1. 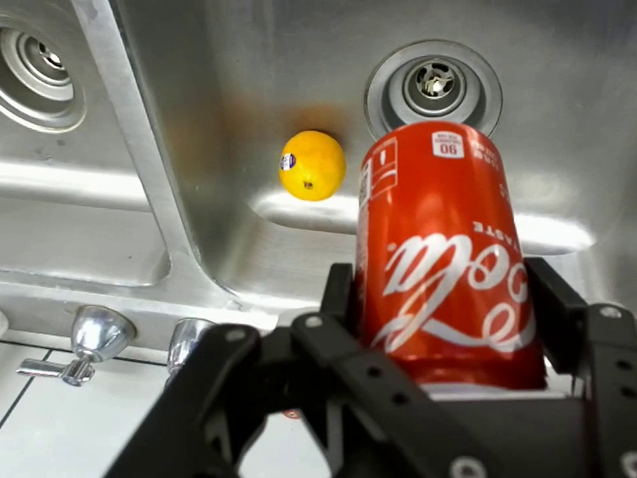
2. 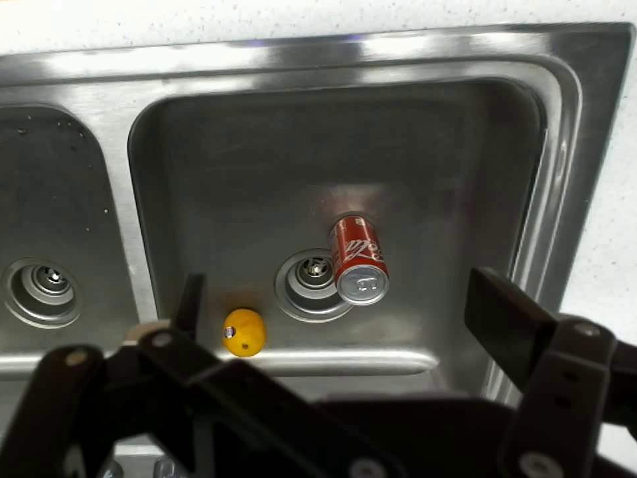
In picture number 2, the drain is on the left.
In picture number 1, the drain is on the right.
